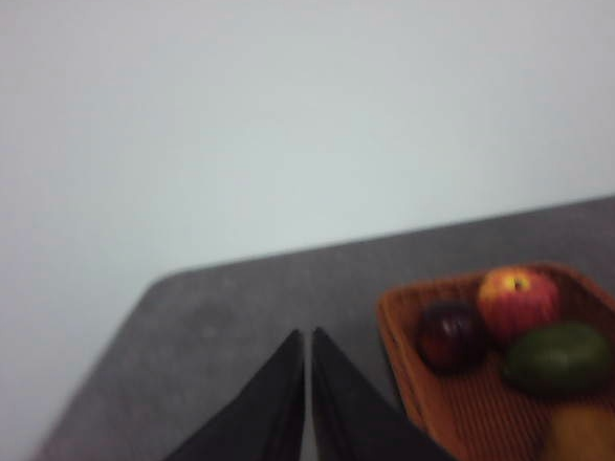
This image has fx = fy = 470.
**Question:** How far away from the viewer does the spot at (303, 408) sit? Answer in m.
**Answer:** 0.114

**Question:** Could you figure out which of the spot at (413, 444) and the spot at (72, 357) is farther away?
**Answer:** spot at (72, 357)

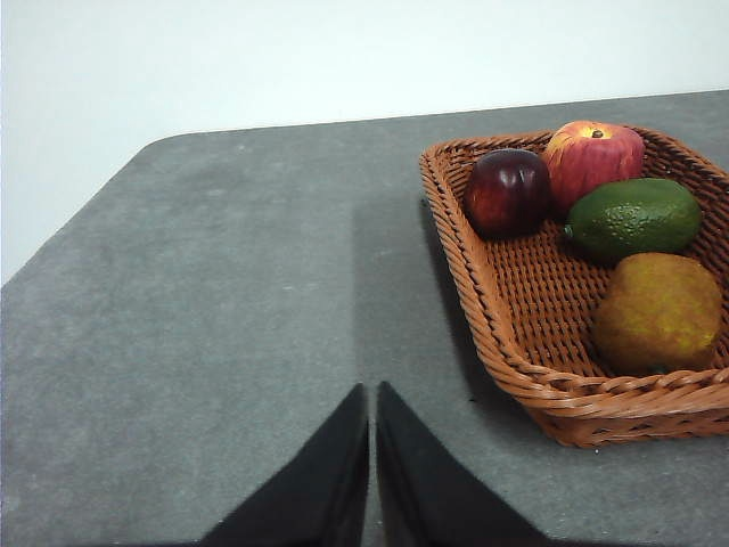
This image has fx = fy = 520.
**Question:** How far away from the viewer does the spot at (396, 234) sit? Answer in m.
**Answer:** 0.428

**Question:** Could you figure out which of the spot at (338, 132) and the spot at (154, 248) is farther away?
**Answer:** spot at (338, 132)

